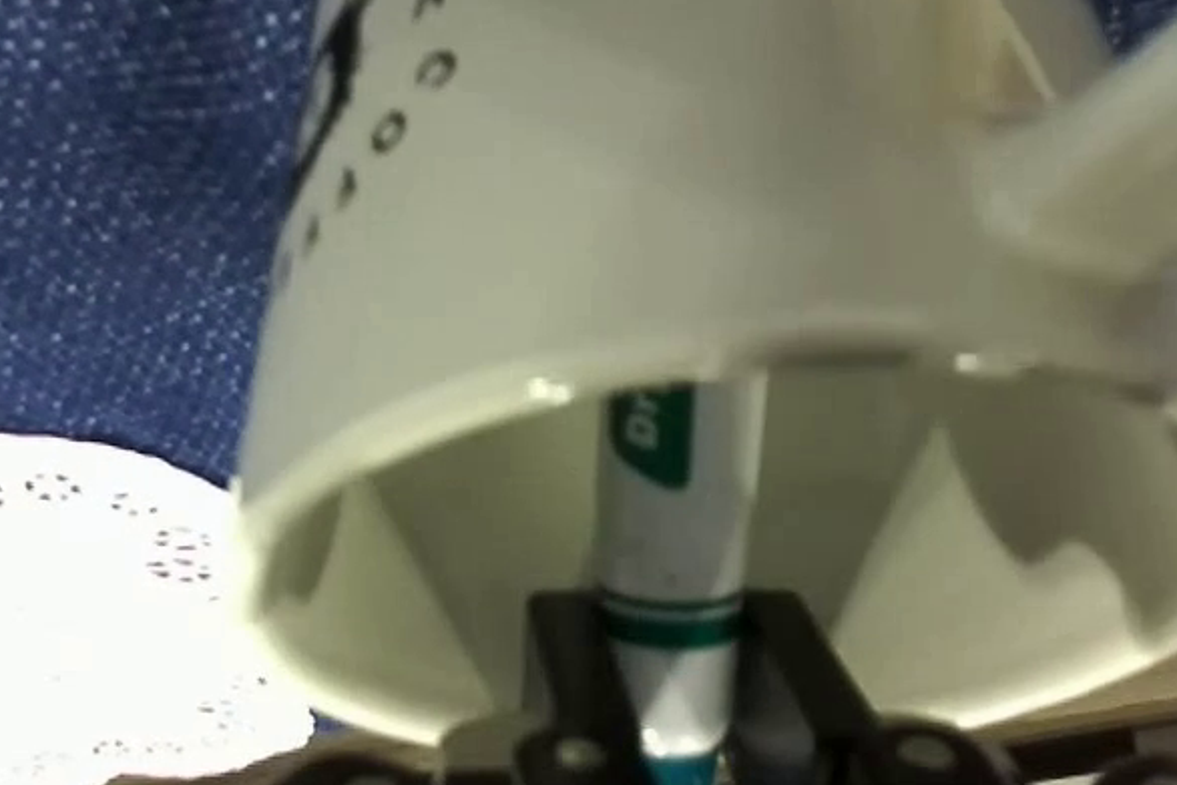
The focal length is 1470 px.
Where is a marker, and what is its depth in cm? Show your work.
Location: (677, 529)
Edges: (602, 599), (738, 614)
Apparent size = sqrt((738 - 602)^2 + (614 - 599)^2) = 137 px
True size ≈ 1.4 cm
Depth = focal length * true size / apparent size = 1470 * 1.4 / 137 = 15.0 cm
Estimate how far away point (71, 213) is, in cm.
21.4
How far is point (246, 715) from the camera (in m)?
0.401
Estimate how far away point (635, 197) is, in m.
0.112
